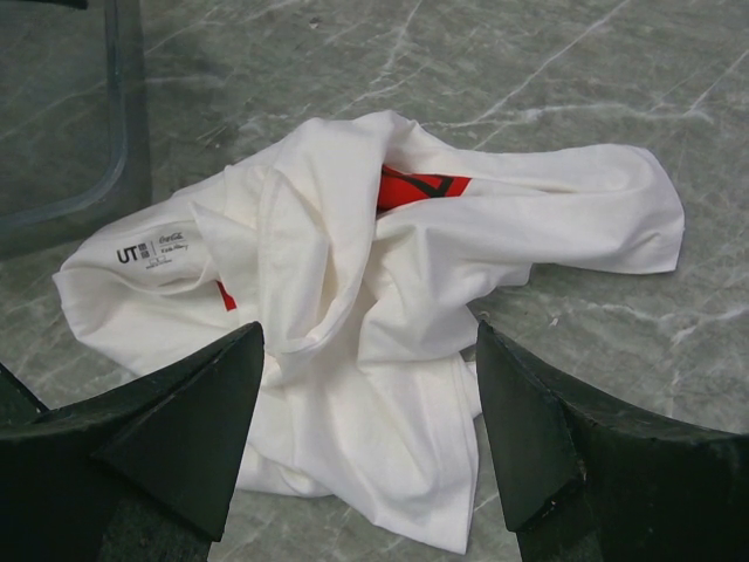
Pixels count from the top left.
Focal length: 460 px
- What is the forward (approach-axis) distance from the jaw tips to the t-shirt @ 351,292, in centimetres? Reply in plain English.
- 10.5 cm ahead.
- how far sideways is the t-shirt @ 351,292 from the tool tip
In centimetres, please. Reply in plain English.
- For the t-shirt @ 351,292: 1.6 cm to the left.
